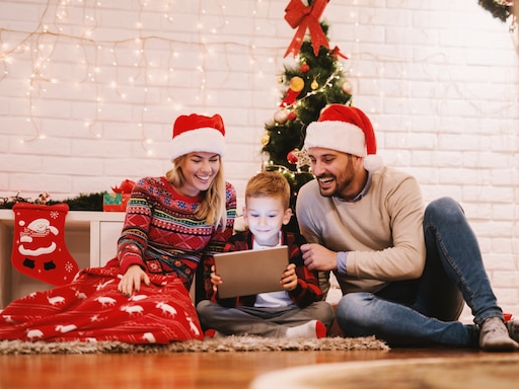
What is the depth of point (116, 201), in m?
2.713
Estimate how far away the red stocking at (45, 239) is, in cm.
258.8
